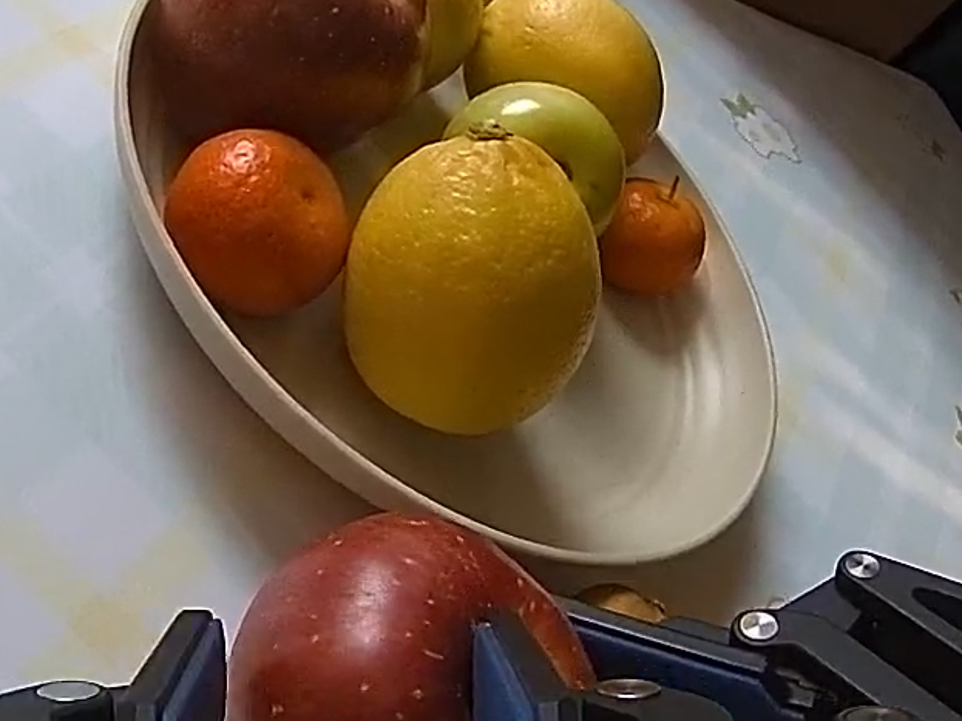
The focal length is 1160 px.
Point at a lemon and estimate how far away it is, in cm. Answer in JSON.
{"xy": [471, 252], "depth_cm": 21.8}
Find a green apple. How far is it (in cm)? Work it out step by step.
Pixel: (558, 105)
Edges: (480, 93), (621, 183)
Span in the image = sqrt((621 - 480)**2 + (183 - 93)**2) = 167 px
Actual span ~ 4.2 cm
Depth = focal length * actual span / span in the image = 1160 * 4.2 / 167 = 29.2 cm
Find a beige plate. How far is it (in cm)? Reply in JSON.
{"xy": [643, 462], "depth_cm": 29.0}
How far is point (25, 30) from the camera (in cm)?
26.9
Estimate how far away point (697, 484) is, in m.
0.280
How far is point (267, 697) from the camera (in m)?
0.153
